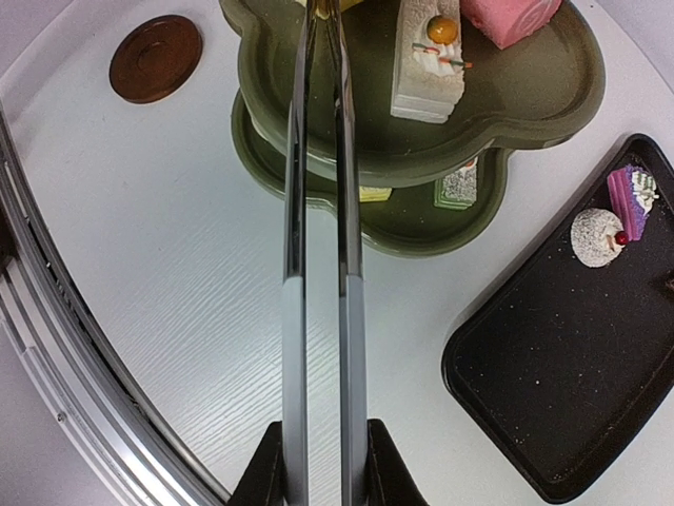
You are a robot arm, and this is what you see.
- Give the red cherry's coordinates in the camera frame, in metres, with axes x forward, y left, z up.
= (0.249, -0.259, 0.014)
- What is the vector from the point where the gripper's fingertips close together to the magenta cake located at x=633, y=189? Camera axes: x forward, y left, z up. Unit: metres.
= (0.163, -0.289, 0.113)
